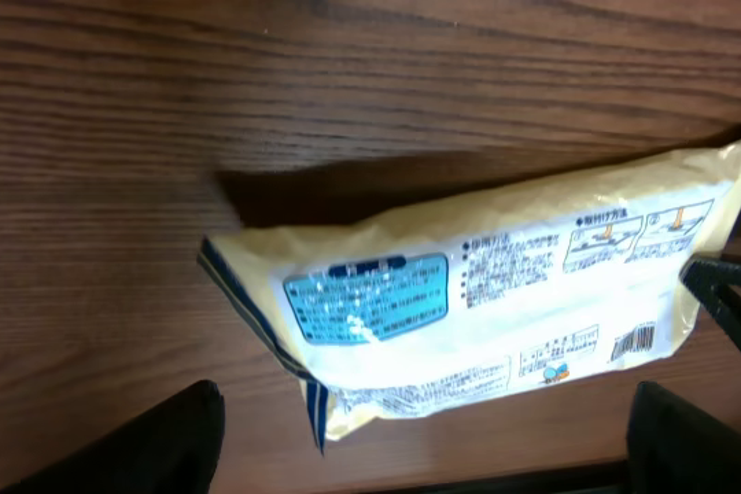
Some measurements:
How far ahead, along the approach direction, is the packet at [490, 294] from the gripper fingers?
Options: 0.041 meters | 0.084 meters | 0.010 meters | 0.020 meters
0.084 meters
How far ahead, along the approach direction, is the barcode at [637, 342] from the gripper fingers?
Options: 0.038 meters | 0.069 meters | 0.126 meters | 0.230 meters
0.126 meters
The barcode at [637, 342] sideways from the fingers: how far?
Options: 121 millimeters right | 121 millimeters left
121 millimeters right
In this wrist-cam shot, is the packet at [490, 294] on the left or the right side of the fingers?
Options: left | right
right
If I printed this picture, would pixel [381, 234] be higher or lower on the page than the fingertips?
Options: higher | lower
higher
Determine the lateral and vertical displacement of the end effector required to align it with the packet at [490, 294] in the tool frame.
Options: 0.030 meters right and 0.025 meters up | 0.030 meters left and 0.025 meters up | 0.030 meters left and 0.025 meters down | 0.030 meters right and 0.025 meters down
0.030 meters right and 0.025 meters down
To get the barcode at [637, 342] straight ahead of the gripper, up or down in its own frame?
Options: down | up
down
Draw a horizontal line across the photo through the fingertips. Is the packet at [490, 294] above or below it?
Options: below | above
above
